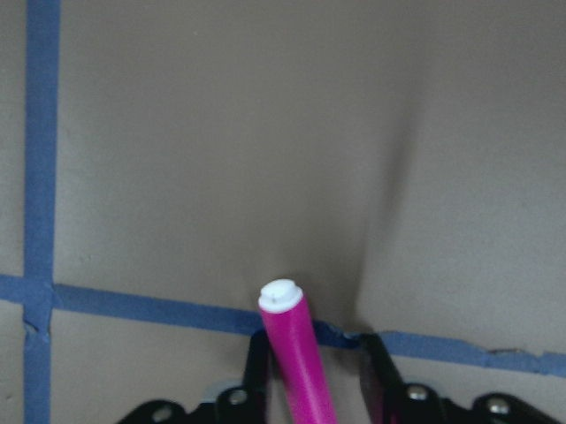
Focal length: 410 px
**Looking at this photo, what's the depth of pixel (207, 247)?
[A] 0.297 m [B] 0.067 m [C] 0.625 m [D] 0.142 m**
[D] 0.142 m

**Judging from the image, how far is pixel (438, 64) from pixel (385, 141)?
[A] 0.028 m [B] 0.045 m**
[A] 0.028 m

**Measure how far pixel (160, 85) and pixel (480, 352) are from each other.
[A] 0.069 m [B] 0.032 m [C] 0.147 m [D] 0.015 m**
[C] 0.147 m

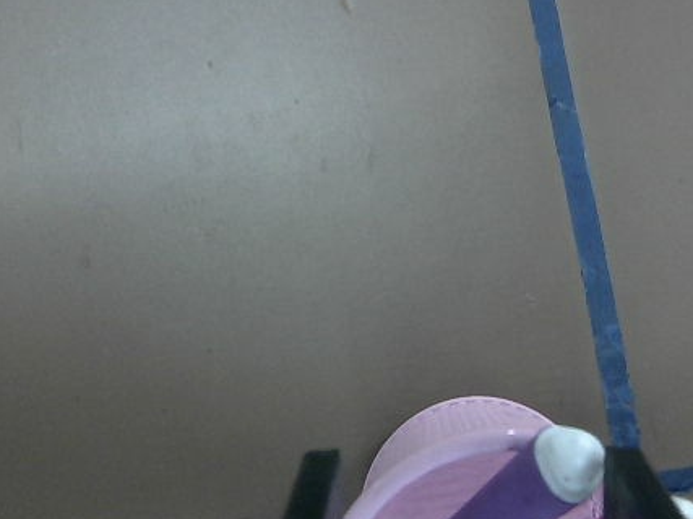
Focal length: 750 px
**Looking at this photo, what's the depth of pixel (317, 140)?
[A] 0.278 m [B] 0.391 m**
[A] 0.278 m

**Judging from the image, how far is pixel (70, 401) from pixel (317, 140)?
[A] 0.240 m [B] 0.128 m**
[B] 0.128 m

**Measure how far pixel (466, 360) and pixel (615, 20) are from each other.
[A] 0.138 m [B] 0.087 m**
[A] 0.138 m

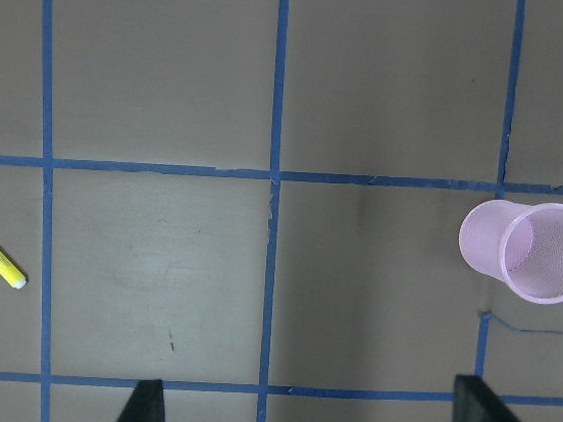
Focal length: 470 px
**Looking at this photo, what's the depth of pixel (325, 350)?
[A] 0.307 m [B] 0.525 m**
[B] 0.525 m

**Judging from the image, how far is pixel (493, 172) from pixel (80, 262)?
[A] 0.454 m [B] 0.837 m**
[A] 0.454 m

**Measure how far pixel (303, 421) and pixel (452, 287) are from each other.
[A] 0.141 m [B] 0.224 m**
[B] 0.224 m

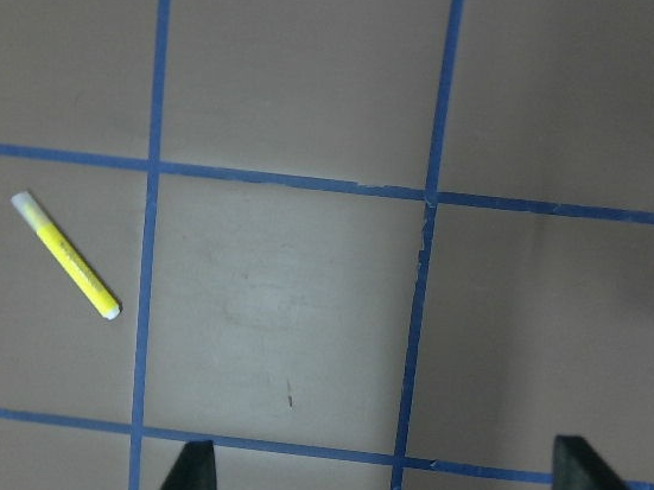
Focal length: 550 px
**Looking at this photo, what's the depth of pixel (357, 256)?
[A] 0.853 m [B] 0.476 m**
[B] 0.476 m

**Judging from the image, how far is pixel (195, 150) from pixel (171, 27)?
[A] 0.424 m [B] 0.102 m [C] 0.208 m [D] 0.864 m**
[B] 0.102 m

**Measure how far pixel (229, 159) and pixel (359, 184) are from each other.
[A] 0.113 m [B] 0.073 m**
[A] 0.113 m

